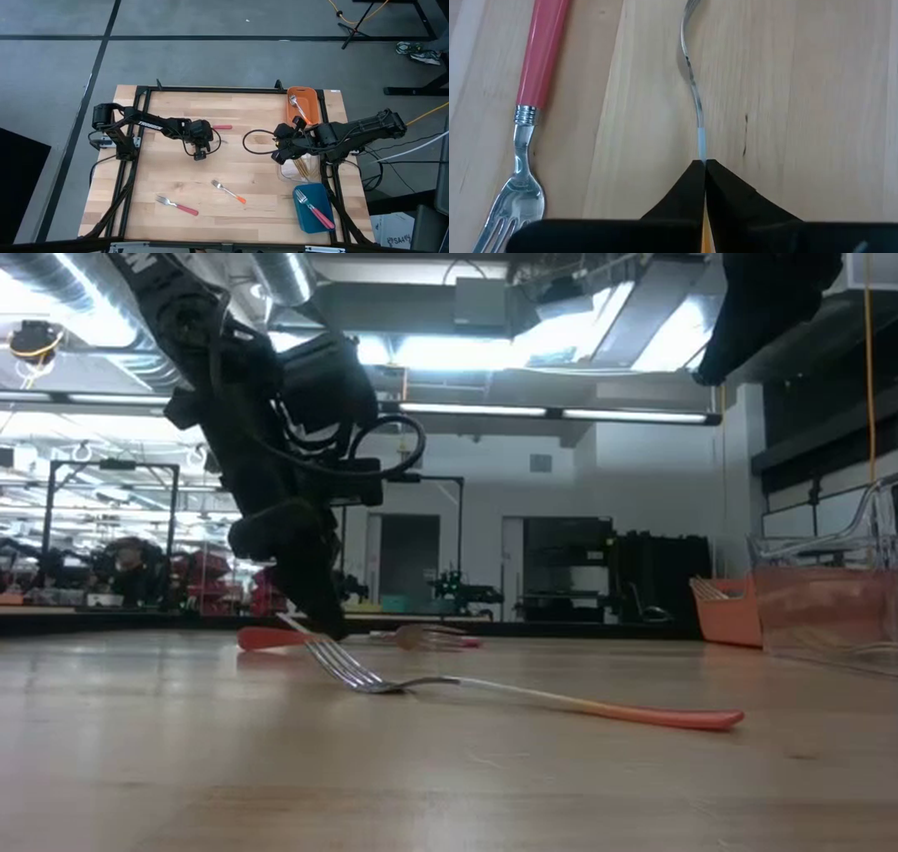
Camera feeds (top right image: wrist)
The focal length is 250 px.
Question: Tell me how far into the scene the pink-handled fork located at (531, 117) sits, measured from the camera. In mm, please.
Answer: around 125 mm

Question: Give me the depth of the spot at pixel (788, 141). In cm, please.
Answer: around 11.7 cm

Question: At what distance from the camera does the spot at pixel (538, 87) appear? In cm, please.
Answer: around 12.7 cm

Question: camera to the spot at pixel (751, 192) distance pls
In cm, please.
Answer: around 7.3 cm

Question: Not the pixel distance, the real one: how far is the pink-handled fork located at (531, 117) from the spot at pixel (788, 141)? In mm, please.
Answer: around 129 mm

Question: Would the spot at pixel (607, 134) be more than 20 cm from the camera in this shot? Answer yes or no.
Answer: no

